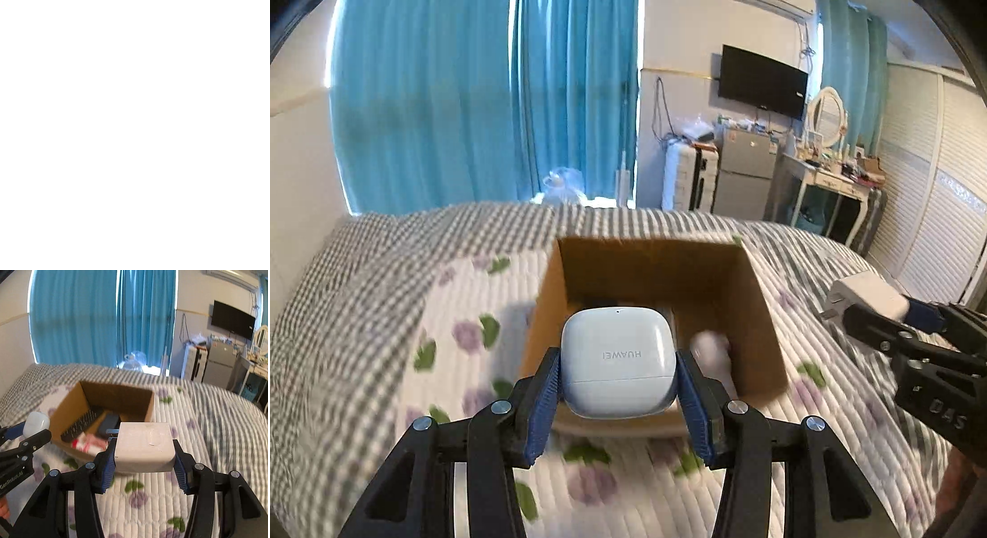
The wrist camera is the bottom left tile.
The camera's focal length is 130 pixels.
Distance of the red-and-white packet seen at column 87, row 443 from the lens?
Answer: It's 30 cm away.
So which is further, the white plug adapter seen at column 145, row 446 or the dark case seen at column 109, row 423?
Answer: The dark case, it's more distant.
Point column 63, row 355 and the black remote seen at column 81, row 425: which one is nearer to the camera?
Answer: Looks like the black remote seen at column 81, row 425.
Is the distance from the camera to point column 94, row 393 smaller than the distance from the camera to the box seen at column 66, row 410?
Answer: no
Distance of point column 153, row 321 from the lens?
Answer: That's 182 cm.
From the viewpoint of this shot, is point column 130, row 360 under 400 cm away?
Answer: yes
